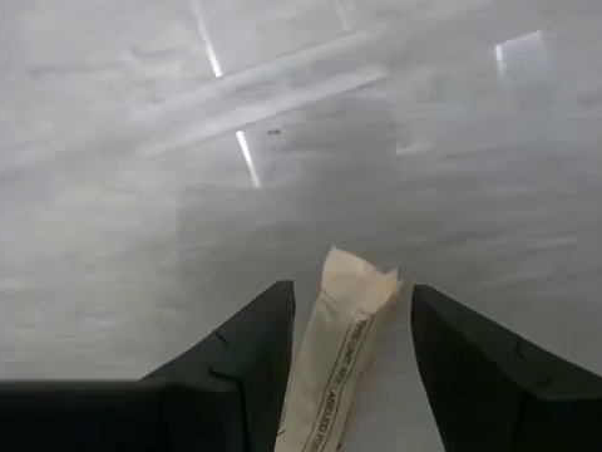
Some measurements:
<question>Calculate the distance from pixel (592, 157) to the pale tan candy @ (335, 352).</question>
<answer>0.10 m.</answer>
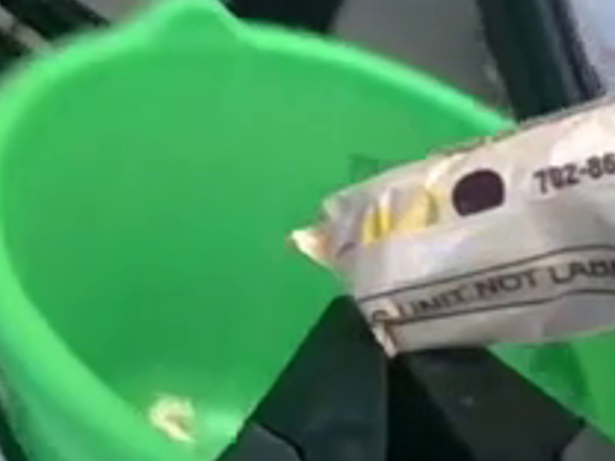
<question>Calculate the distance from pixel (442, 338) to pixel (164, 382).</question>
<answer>0.22 m.</answer>
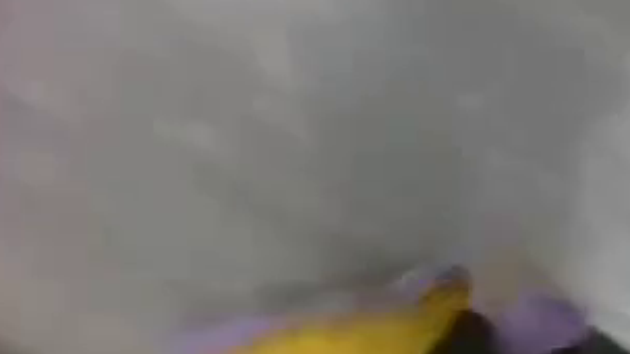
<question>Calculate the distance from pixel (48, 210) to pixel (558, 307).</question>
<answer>0.08 m.</answer>
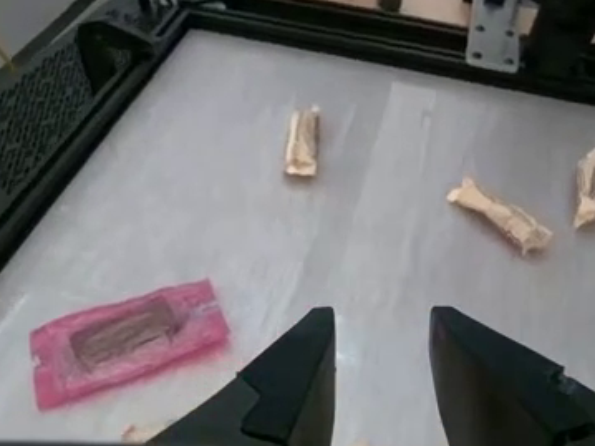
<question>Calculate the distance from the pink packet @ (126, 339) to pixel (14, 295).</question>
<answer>0.08 m.</answer>
